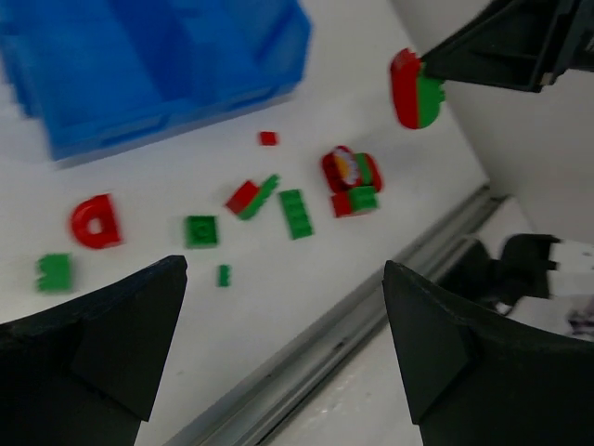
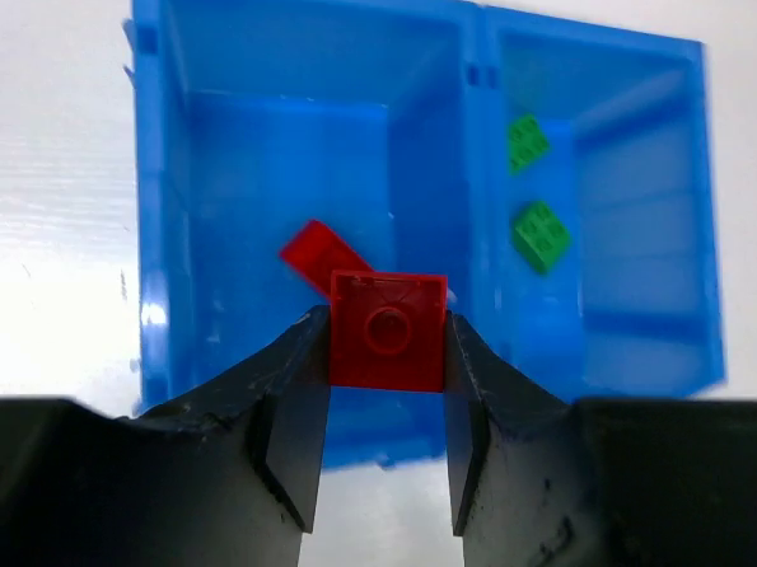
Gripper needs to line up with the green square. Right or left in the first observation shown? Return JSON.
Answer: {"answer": "left"}
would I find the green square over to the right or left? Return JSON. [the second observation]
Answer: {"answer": "right"}
